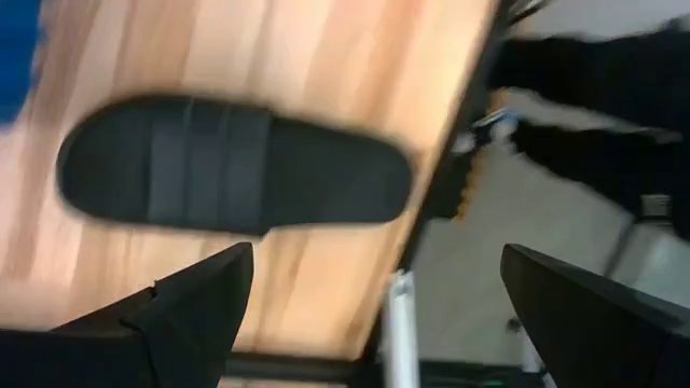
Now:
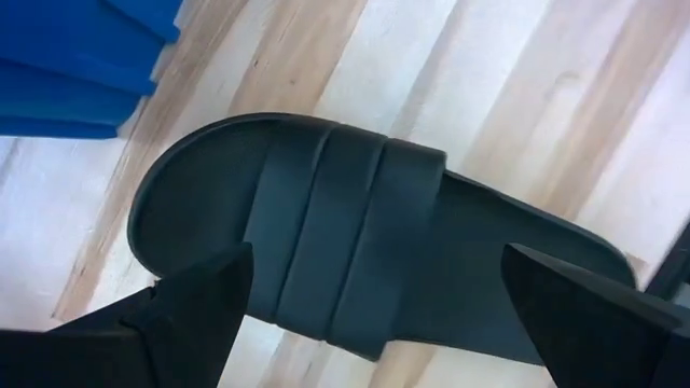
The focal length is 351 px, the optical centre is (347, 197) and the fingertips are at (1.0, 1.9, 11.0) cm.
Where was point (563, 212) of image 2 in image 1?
[377, 120]
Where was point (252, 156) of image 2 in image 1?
[141, 131]
